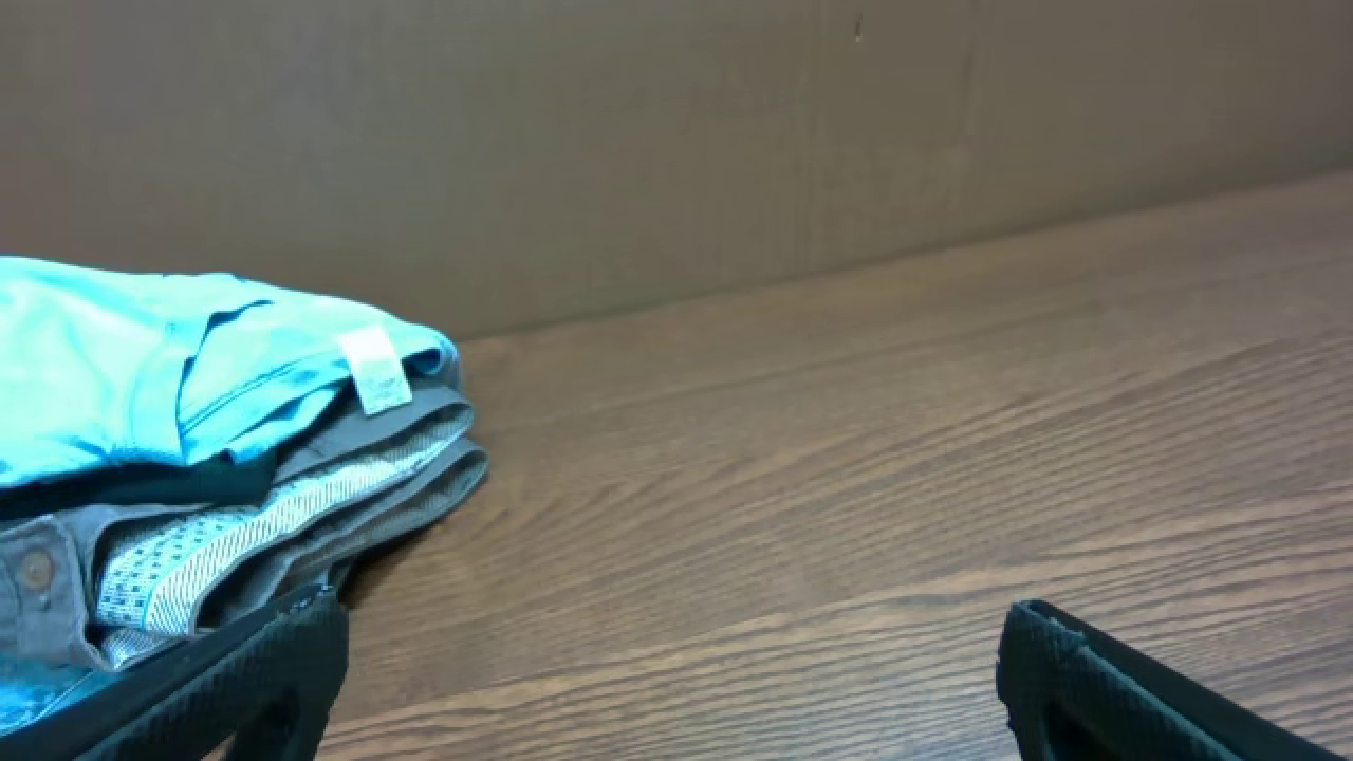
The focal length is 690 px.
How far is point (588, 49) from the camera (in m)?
0.50
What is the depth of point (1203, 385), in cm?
40.8
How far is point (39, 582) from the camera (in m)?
0.26
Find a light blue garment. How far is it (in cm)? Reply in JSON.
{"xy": [172, 368], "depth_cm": 30.8}
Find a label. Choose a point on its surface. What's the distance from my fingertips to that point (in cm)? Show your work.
Where the fingertips would meet: at (672, 626), depth ≈ 9.5 cm
Label: at (368, 349), depth ≈ 37.5 cm
Forward = object depth - fingertip depth = 37.5 - 9.5 = 28.0 cm
Right of the fingertips ≈ -16.9 cm
Down from the fingertips ≈ -5.2 cm
Total distance = √(forward² + right² + down²) = √(28.0² + (-16.9)² + (-5.2)²) = 33.1 cm
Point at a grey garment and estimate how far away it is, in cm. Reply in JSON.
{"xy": [53, 542], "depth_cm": 25.9}
